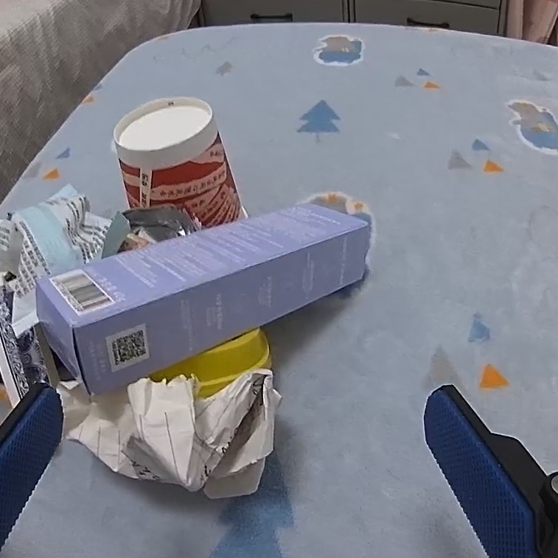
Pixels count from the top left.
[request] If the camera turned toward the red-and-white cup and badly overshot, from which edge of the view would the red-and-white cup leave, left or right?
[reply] Right
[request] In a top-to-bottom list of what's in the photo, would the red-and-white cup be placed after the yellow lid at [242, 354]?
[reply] No
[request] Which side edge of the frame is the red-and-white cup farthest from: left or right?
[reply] Right
